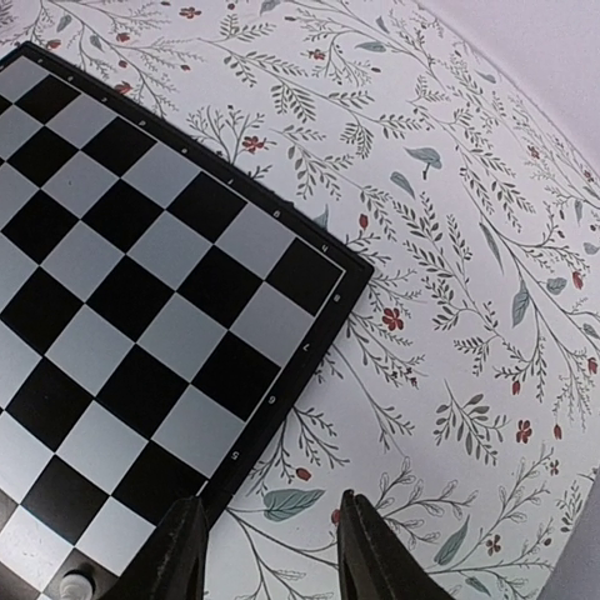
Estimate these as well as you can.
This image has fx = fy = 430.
How far is the board at (103,315) displaced sideways from the gripper fingers?
Options: 8 centimeters left | 8 centimeters right
8 centimeters left
How far is the white pawn at (71,581) displaced sideways from the gripper fingers?
Options: 9 centimeters left | 9 centimeters right
9 centimeters left
How far should I advance the hand so its fingertips are level with the board at (103,315)?
Options: 11 centimeters | 74 centimeters | 20 centimeters | 39 centimeters
11 centimeters
